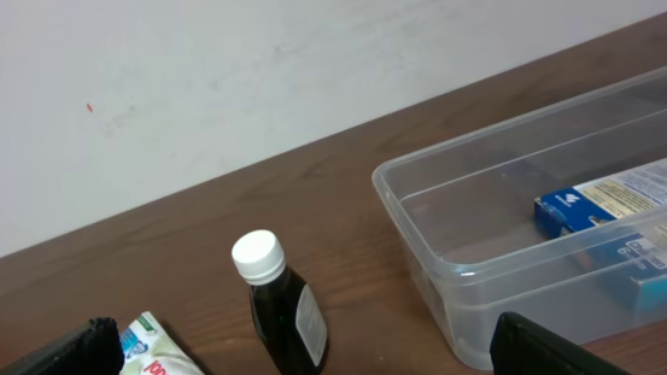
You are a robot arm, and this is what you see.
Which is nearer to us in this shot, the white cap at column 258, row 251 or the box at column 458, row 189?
the white cap
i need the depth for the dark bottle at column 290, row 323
25.2 centimeters
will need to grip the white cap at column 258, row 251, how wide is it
2.9 centimeters
